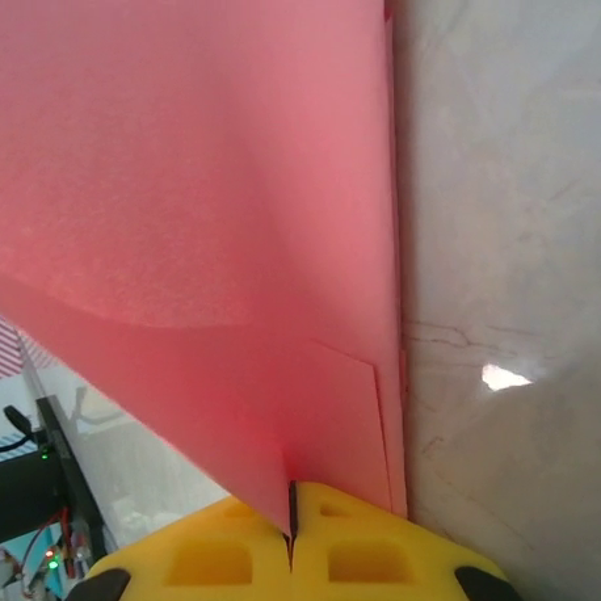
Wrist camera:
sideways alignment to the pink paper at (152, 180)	1.8 centimeters left
